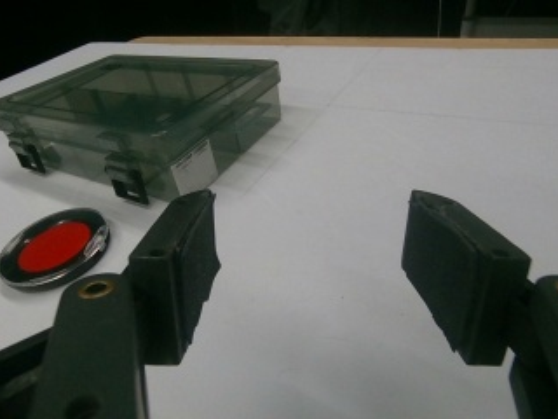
Q1. How far is point (x=478, y=358) from where the picture was taken?
A1. 7.8 centimetres

Q2. From the camera's viewpoint, is point (x=424, y=252) closer in than point (x=131, y=140)?
A2. Yep

Q3. Estimate depth: point (x=382, y=383).
A3. 13.9 centimetres

Q4. Which sits further from the lens, point (x=534, y=346) or point (x=213, y=140)?
A4. Point (x=213, y=140)

Q5. Is point (x=51, y=238) in excess of 10 centimetres from the lens?
A5. Yep

Q6. Estimate the distance that separates point (x=51, y=238) and point (x=424, y=252).
A6. 21.4 centimetres

